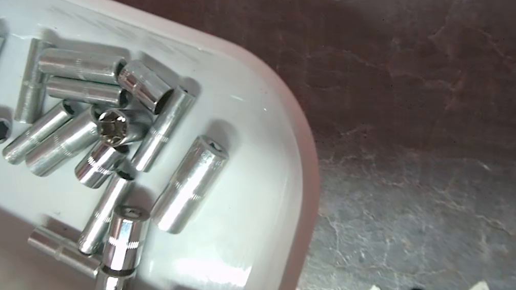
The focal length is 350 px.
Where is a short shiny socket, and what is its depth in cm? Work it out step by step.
Position in the image: (140, 80)
Edge pixels: (123, 67), (165, 102)
Span in the image = sqrt((165 - 123)^2 + (102 - 67)^2) = 55 px
Real span: about 3.0 cm
Depth = focal length * real span / span in the image = 350 * 3.0 / 55 = 19.1 cm
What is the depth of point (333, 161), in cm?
17.8
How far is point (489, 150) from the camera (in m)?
0.16
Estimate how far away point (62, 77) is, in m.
0.21
